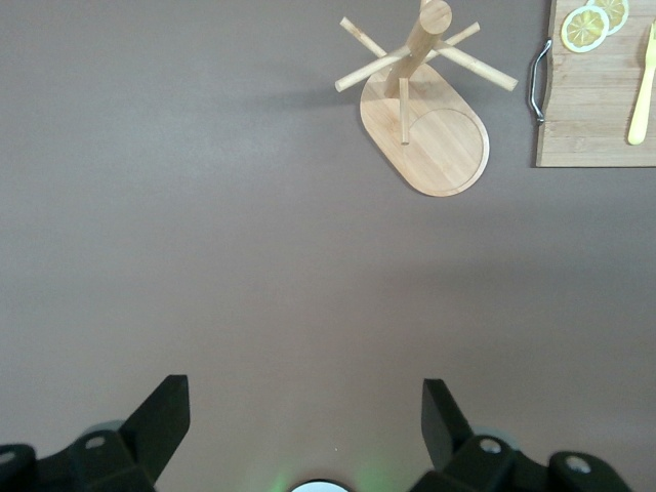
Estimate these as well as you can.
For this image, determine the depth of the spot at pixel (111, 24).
57.3 cm from the camera.

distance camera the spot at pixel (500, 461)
I'd say 9.8 cm.

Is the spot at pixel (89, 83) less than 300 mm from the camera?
no

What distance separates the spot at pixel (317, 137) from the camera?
I'd say 59.8 cm.

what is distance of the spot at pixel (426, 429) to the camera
It's about 14.2 cm away.

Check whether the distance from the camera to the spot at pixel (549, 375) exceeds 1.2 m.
no

